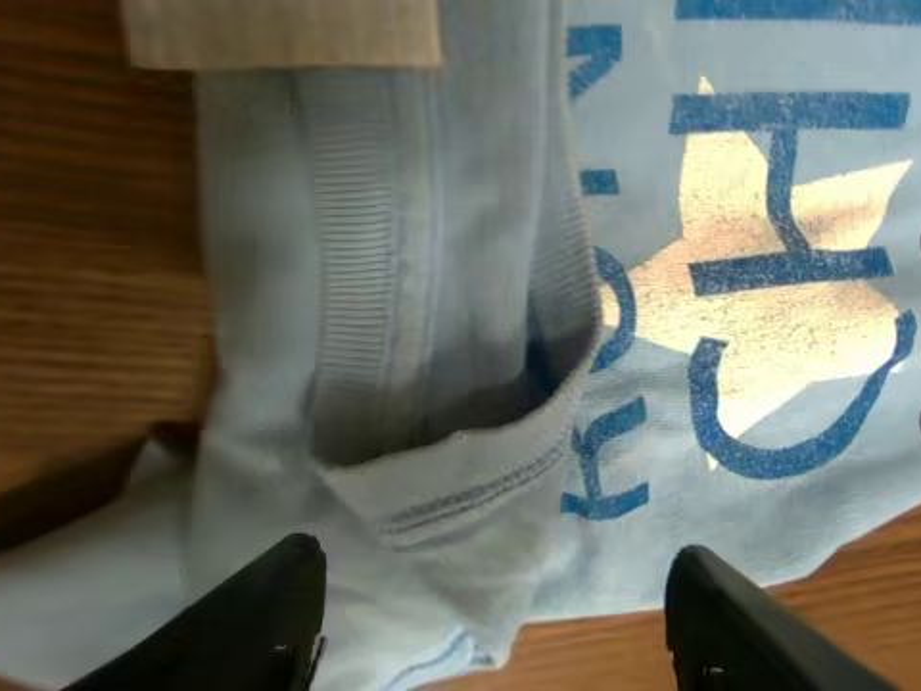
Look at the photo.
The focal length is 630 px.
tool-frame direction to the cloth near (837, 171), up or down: Up
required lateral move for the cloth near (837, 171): Right
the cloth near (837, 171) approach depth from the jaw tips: 7.1 cm
